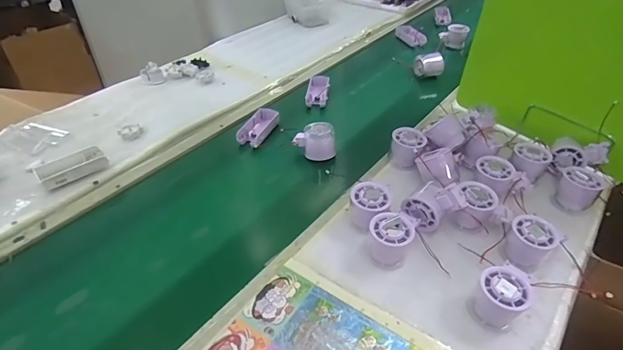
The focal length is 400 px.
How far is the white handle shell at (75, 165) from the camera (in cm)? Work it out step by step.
Edge pixels: (38, 180), (104, 155)
Real size ≈ 12.2 cm
Apparent size = √((104 − 38)² + (180 − 155)²) = 71 px
Distance = focal length × real size ÷ apparent size = 400 × 12.2 ÷ 71 = 68.7 cm
